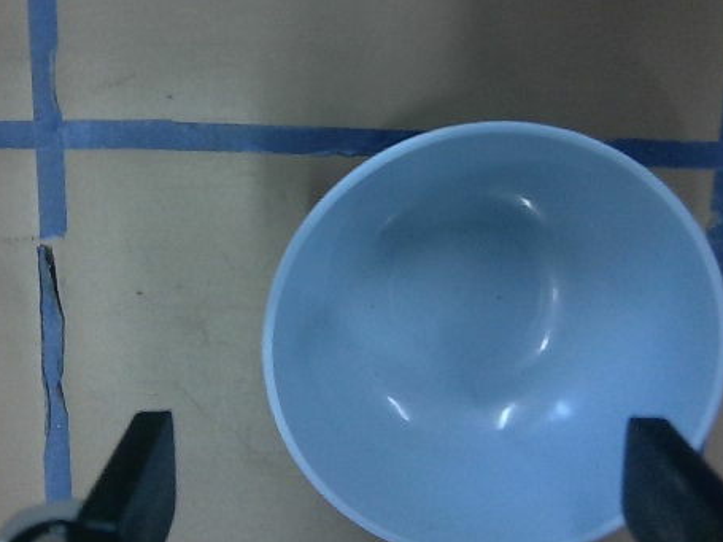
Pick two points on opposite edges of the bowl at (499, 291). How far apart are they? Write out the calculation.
True span ~ 13.2 cm
Opposite edges: (330, 502), (654, 178)
Apparent span = sqrt((654 - 330)**2 + (502 - 178)**2) = 458 px
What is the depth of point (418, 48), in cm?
24.9
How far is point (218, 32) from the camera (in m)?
0.249
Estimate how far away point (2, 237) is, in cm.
26.5
